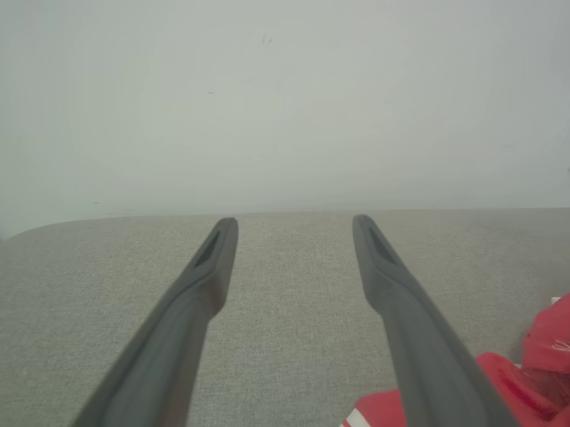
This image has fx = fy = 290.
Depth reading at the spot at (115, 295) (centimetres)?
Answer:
~31.6 cm
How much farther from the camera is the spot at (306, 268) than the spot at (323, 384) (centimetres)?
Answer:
~11.6 cm
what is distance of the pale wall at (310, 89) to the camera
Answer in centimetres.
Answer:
~54.8 cm
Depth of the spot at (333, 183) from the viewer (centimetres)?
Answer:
~64.8 cm
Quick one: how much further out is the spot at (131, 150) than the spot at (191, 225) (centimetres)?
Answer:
~15.4 cm
